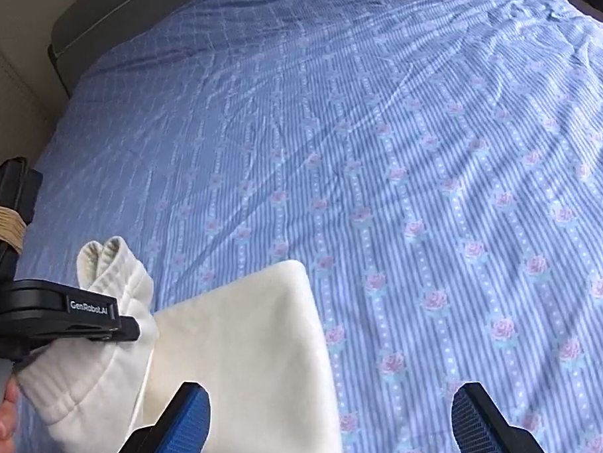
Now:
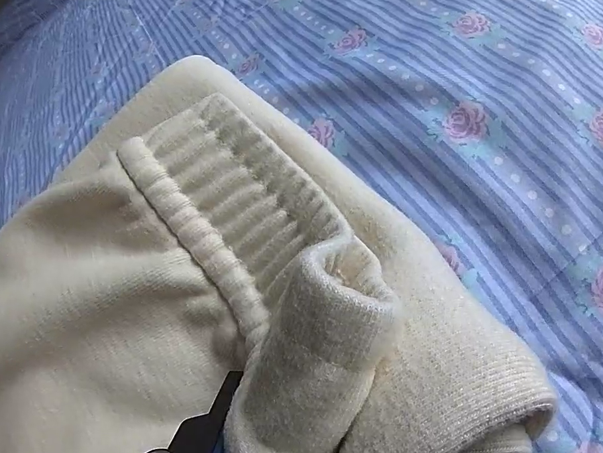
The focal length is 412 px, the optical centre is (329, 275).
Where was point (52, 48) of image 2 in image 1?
[217, 116]
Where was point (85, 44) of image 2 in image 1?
[242, 143]
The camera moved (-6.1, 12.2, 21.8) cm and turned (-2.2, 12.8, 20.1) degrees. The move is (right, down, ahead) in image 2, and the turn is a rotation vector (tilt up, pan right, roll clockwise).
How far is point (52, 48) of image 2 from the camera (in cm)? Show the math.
Same point in image 1: (217, 116)
Lens distortion: too large to triangulate
Depth ≈ 43.4 cm
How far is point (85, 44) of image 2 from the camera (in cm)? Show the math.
Same point in image 1: (242, 143)
Lens distortion: too large to triangulate
Depth ≈ 37.0 cm
